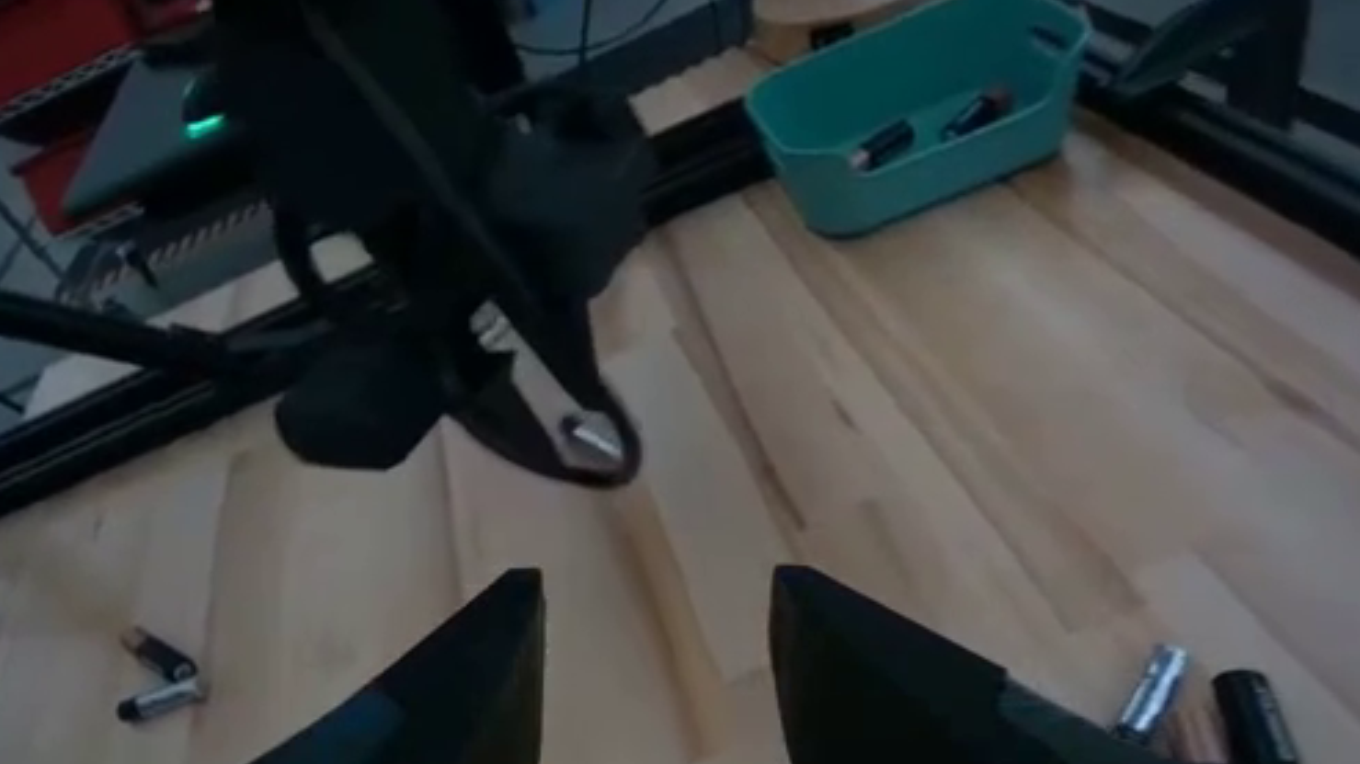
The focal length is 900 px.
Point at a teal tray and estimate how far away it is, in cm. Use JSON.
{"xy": [991, 37], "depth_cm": 48.7}
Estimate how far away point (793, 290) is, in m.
0.458
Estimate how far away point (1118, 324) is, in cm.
36.9
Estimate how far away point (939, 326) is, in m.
0.405
